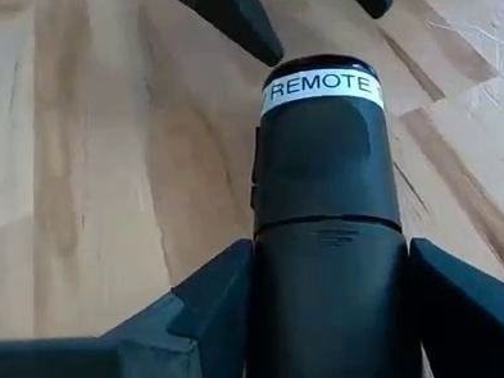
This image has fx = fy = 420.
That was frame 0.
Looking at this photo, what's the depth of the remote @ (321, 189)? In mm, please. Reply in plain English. Seen from the camera, the remote @ (321, 189) lies at a depth of 102 millimeters.
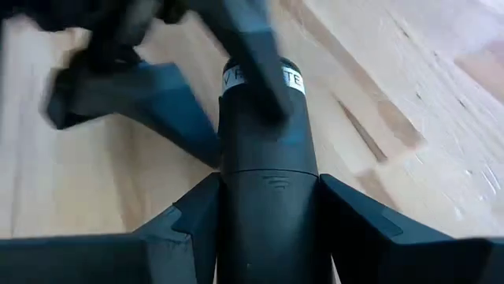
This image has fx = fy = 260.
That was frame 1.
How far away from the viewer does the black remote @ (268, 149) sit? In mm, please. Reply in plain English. From the viewpoint of this photo, the black remote @ (268, 149) is 95 millimeters away.
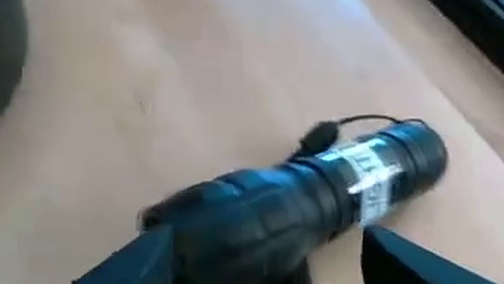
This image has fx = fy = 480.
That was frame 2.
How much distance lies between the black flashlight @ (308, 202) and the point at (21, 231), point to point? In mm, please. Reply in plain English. Going straight from the black flashlight @ (308, 202) to the point at (21, 231) covers 89 millimeters.
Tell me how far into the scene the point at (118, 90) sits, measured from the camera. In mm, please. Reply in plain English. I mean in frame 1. Seen from the camera, the point at (118, 90) lies at a depth of 130 millimeters.
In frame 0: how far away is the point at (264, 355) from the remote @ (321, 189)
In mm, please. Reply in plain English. A string stretched from the remote @ (321, 189) to the point at (264, 355) would measure 41 millimeters.
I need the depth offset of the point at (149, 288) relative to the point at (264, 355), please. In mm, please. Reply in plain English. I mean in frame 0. The difference in camera distance, the point at (149, 288) minus the point at (264, 355), is 49 millimeters.
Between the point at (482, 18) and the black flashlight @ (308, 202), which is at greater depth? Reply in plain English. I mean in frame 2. Between the black flashlight @ (308, 202) and the point at (482, 18), the one that lies farther from the camera is the point at (482, 18).
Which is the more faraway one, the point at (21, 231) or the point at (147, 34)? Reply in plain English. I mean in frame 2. Of the point at (21, 231) and the point at (147, 34), the more remote from the camera is the point at (147, 34).
